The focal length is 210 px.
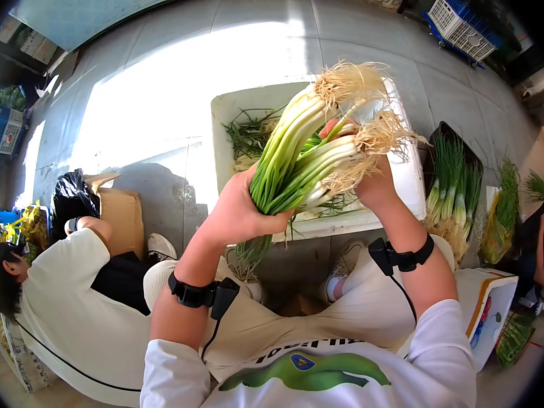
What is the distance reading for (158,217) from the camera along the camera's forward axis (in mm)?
815

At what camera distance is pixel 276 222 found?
237 millimetres

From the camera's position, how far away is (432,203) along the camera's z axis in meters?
0.62

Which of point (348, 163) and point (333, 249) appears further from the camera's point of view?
point (333, 249)

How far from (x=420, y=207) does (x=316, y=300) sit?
0.51 m

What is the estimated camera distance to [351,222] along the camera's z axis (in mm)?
482

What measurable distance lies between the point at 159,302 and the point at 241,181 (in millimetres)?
225

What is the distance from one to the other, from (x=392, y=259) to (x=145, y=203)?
3.058 ft

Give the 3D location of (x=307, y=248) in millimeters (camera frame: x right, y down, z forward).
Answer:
(138, 170, 787)

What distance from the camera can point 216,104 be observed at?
53.9cm

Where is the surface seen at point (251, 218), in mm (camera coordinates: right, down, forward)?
(-23, 16, 234)

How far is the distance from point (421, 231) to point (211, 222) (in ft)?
0.95

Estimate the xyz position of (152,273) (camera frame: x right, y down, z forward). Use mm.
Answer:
(-240, 140, 357)

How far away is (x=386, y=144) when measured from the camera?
0.15 metres

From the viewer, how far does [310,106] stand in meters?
0.15

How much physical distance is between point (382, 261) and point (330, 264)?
48.2 cm

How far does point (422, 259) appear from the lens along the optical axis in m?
0.25

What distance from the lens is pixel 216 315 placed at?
29.1 cm

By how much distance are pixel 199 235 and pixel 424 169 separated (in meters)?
0.96
